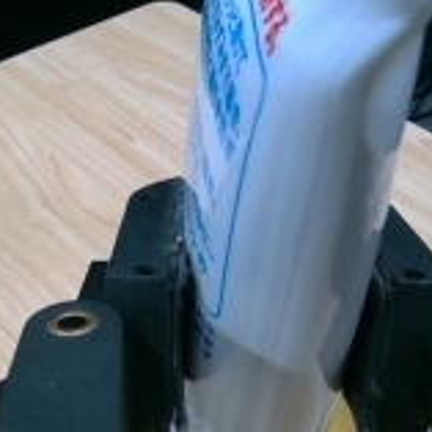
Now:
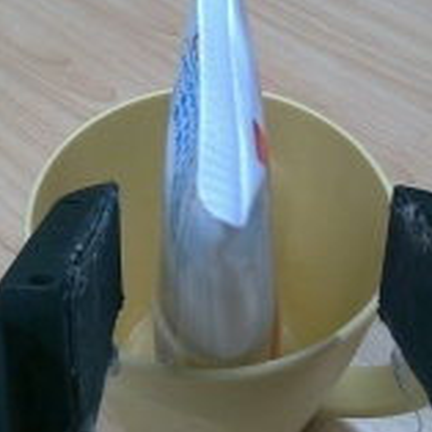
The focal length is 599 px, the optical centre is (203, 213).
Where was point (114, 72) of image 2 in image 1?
hidden
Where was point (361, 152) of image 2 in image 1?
hidden
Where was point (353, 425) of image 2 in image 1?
out of view
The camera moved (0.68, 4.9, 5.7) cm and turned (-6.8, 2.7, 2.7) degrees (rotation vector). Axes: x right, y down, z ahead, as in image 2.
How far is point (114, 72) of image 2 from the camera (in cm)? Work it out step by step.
In image 1: hidden, so can't triangulate
Depth by eye ≈ 32.9 cm
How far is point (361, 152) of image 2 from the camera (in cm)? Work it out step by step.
In image 1: hidden, so can't triangulate
Depth by eye ≈ 14.9 cm
